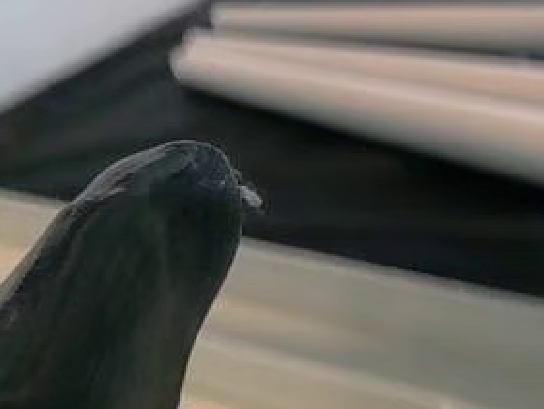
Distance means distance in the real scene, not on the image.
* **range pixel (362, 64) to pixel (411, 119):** 85 mm.
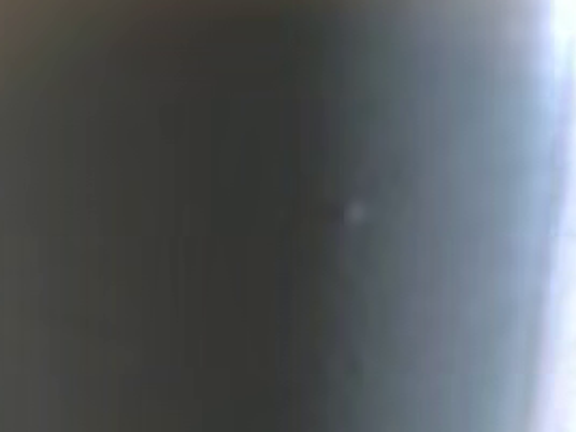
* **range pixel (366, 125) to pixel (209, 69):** 9 mm.
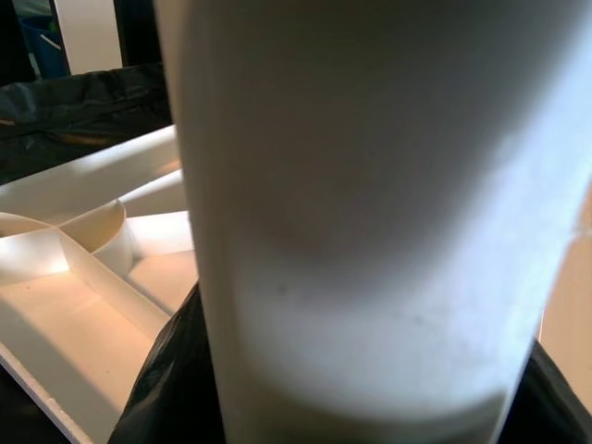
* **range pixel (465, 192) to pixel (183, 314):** 51 mm.
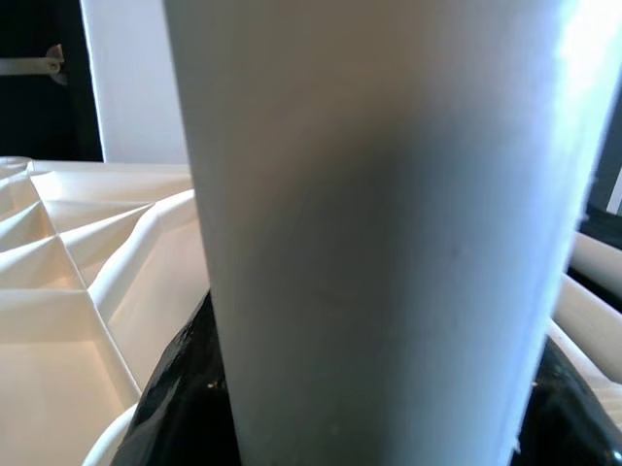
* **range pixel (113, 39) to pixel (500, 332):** 687 mm.
